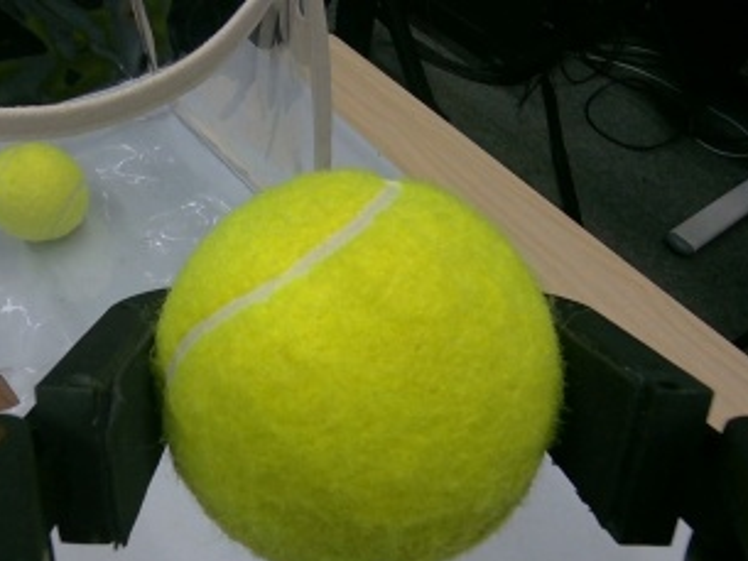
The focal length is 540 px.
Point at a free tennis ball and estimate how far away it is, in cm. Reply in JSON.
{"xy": [356, 361], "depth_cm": 6.6}
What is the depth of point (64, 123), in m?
0.15
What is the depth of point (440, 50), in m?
1.62
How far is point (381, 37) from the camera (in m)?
1.62
